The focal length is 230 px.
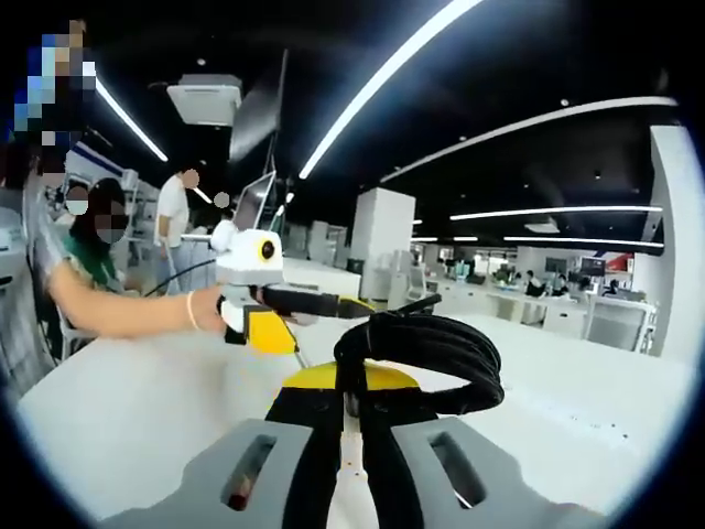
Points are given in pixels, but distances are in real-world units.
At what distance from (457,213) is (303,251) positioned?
12.774 ft

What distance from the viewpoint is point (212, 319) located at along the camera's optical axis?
0.805 ft

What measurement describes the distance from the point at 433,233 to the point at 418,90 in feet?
12.869

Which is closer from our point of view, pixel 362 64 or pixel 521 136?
pixel 362 64

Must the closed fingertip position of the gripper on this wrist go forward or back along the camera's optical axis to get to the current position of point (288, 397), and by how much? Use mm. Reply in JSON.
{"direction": "back", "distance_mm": 51}

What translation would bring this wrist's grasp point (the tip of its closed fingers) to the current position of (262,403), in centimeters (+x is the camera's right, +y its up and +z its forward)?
(-10.4, -9.2, 7.4)

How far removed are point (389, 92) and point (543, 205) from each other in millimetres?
3856

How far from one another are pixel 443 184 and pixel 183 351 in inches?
194.86

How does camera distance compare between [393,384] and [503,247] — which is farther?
[503,247]

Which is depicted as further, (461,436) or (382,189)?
(382,189)

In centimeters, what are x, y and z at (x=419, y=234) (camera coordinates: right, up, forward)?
(172.3, 76.0, 571.0)

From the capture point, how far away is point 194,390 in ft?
0.600

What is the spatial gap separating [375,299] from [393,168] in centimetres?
259.4

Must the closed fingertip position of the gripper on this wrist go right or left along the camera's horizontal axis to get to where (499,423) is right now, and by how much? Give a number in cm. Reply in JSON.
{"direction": "right", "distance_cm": 15.9}

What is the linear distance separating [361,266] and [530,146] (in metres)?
3.780

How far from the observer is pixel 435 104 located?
2.158 meters

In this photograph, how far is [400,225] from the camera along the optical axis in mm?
4824

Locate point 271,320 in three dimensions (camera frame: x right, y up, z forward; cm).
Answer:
(-6.1, -4.3, 16.8)

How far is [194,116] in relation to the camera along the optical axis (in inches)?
81.39

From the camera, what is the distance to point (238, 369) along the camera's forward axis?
0.851ft

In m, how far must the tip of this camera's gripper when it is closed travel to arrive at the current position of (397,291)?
3.778

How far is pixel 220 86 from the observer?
162.0 cm

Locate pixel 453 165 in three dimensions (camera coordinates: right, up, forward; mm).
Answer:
(1787, 1720, 3547)

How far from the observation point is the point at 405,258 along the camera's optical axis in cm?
386.1

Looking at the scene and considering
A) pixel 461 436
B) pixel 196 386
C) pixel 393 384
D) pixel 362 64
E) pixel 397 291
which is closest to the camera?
pixel 461 436

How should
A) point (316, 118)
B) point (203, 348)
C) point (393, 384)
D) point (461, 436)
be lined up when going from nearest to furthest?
point (461, 436), point (393, 384), point (203, 348), point (316, 118)

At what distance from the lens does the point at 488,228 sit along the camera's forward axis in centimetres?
505.1
